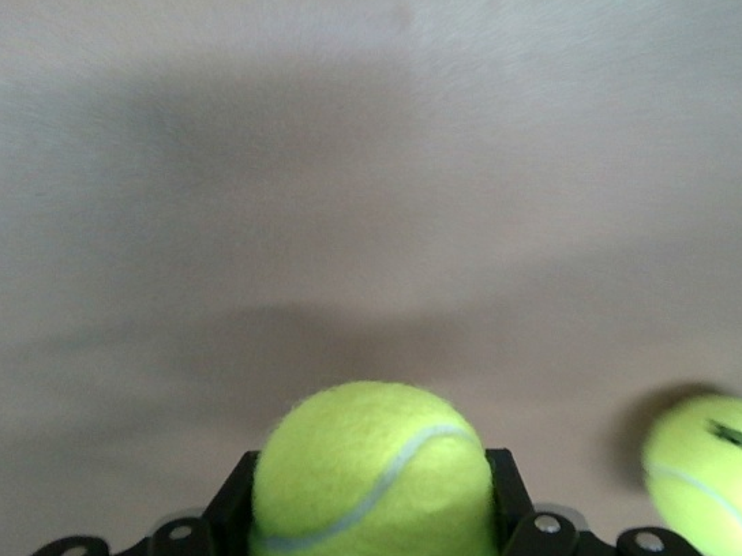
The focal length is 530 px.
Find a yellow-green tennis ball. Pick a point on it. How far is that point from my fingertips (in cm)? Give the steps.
Where the fingertips would meet: pixel (377, 470), depth: about 16.4 cm
Yellow-green tennis ball: pixel (374, 488), depth: about 11.1 cm
Forward = object depth - fingertip depth = 11.1 - 16.4 = -5.3 cm
Right of the fingertips: about 0.3 cm
Down from the fingertips: about -1.5 cm
Distance = sqrt(forward^2 + right^2 + down^2) = sqrt((-5.3)^2 + 0.3^2 + (-1.5)^2) = 5.5 cm
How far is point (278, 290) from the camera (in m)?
0.216
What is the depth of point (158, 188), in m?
0.197
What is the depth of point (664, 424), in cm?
23.3
